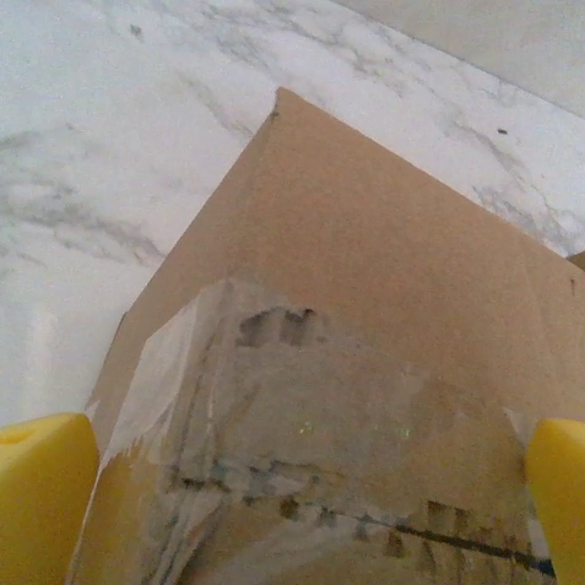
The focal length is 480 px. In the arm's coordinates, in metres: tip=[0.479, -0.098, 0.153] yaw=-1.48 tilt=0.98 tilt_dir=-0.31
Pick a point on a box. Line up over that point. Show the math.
Box: pixel (329, 377)
Where the gripper would land: (312, 441)
Gap right in the image ~ -0.010 m, ignoring height (the point only appears right of the landing spot because of the viewpoint)
Gap up in the image ~ 0.008 m
Image right, in the arm's axes = (cos(yaw), sin(yaw)) = (cos(-1.48), sin(-1.48)) = (0.091, -0.996)
Image up, in the arm's axes = (-sin(yaw), cos(yaw)) = (0.996, 0.091)
Move = gap right * image right + gap up * image up = -0.010 * (0.091, -0.996) + 0.008 * (0.996, 0.091) = (0.007, 0.011) m
Target = tip + move = (0.479, -0.098) + (0.007, 0.011) = (0.486, -0.087) m
Distance to move = sqrt(0.007**2 + 0.011**2) = 0.013 m
Lined up to begin with (within 0.02 m)? 0.013 < 0.02, so yes
